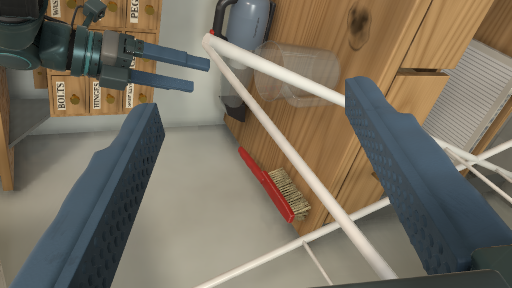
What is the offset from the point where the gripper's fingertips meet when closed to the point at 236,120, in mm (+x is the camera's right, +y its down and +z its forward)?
(-62, -60, 1071)

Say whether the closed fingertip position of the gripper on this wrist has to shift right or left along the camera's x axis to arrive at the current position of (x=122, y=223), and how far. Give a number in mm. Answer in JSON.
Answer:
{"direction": "left", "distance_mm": 38}

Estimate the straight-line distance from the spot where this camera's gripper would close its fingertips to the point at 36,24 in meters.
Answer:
0.378

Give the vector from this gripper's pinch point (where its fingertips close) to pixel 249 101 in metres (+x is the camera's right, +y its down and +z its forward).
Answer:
(-0.003, -0.015, 0.108)

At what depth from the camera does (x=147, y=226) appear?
909 millimetres

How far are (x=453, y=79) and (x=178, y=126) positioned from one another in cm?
91.8

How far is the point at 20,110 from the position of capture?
37.65 inches

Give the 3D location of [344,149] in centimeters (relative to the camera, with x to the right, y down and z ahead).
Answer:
(18.5, 1.2, 79.6)

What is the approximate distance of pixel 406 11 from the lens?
63.6 centimetres

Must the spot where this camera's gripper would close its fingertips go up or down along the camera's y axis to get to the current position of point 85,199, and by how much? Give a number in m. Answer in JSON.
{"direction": "down", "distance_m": 0.032}

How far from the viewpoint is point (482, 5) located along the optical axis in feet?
2.284

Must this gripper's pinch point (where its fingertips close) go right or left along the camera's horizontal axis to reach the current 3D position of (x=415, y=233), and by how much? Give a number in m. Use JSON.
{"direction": "right", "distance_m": 0.042}

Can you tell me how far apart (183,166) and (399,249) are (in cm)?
65.1

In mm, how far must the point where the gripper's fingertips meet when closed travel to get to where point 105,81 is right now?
417

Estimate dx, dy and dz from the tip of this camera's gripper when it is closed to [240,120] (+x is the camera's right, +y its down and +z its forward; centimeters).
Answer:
(-4.6, -5.6, 100.1)

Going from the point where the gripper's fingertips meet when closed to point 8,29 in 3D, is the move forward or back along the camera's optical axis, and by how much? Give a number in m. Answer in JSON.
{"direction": "forward", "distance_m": 0.242}

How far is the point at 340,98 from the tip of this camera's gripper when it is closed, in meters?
0.315

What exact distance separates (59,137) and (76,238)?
3.685ft

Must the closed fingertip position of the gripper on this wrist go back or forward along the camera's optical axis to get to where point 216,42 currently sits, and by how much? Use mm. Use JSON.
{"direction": "forward", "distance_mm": 177}

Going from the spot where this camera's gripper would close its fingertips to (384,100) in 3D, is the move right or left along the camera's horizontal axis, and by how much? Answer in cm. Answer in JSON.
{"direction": "right", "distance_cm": 4.9}
